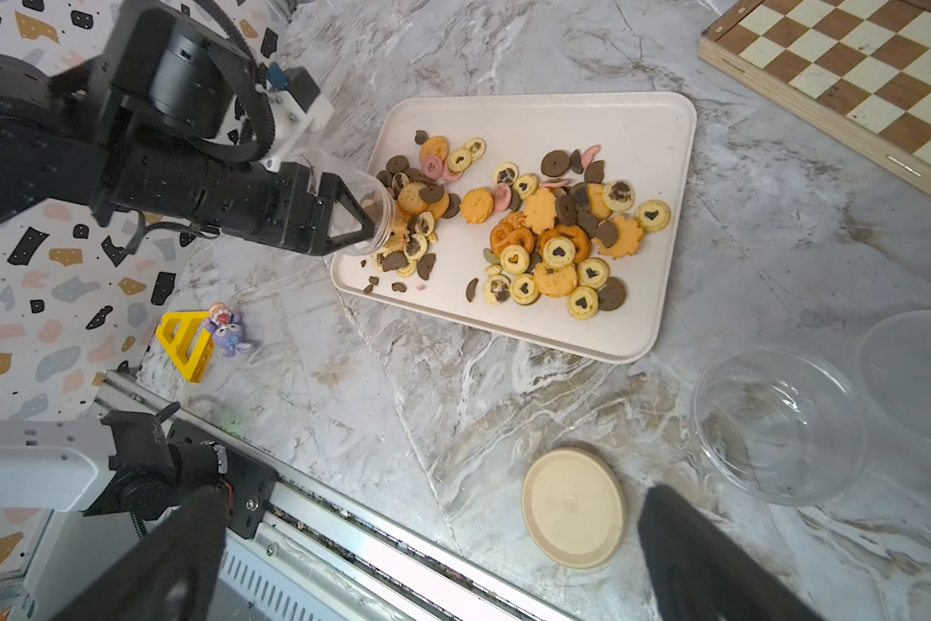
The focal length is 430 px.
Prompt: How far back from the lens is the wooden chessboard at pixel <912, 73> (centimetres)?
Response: 33.6 cm

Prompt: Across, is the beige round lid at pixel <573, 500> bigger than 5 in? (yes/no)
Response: No

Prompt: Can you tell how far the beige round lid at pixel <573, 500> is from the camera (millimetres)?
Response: 350 mm

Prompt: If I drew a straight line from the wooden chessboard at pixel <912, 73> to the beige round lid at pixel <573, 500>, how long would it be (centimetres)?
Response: 41.4 cm

